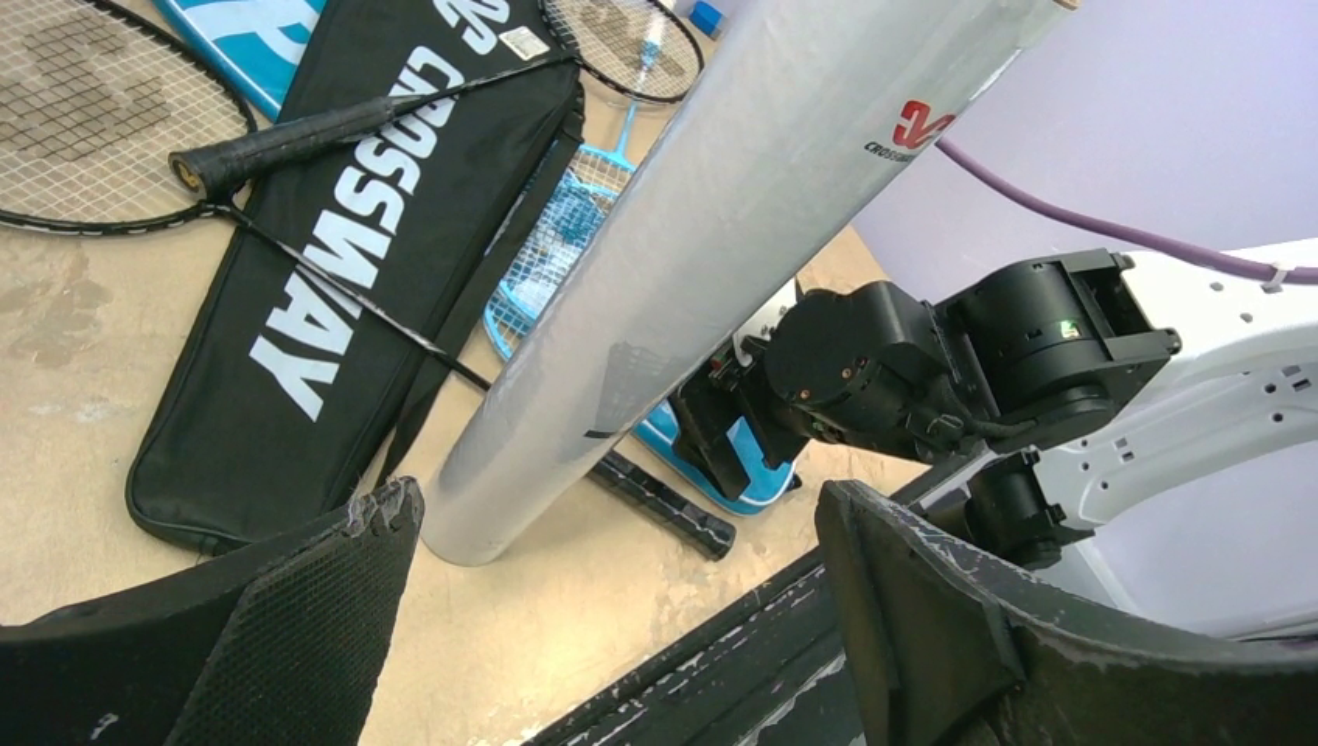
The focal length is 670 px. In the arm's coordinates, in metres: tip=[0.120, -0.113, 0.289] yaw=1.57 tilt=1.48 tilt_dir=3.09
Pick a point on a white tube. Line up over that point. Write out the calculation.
White tube: at (802, 125)
Going straight down, the gripper lands at: (375, 707)
Error right in the picture ≈ 0.018 m
Error up in the picture ≈ 0.085 m
Picture right, in the arm's axes = (cos(yaw), sin(yaw)) = (cos(1.57), sin(1.57)) = (0.001, 1.000)
Picture up, in the arm's axes = (-sin(yaw), cos(yaw)) = (-1.000, 0.001)
Move = error right * picture right + error up * picture up = 0.018 * (0.001, 1.000) + 0.085 * (-1.000, 0.001) = (-0.085, 0.018) m
New position = tip + move = (0.120, -0.113) + (-0.085, 0.018) = (0.035, -0.095) m
Length of the move = sqrt((-0.085)^2 + 0.018^2) = 0.087 m
Lined up before the move (within 0.02 m)? 0.087 >= 0.02, so no
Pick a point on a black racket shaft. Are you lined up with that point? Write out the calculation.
Black racket shaft: at (212, 170)
Going straight down, the gripper lands at: (375, 707)
Error right in the picture ≈ -0.175 m
Error up in the picture ≈ 0.278 m
Picture right, in the arm's axes = (cos(yaw), sin(yaw)) = (cos(1.57), sin(1.57)) = (0.001, 1.000)
Picture up, in the arm's axes = (-sin(yaw), cos(yaw)) = (-1.000, 0.001)
Move = error right * picture right + error up * picture up = -0.175 * (0.001, 1.000) + 0.278 * (-1.000, 0.001) = (-0.278, -0.175) m
New position = tip + move = (0.120, -0.113) + (-0.278, -0.175) = (-0.158, -0.288) m
Length of the move = sqrt((-0.278)^2 + (-0.175)^2) = 0.328 m
Lined up (within 0.02 m)? 0.328 >= 0.02, so no
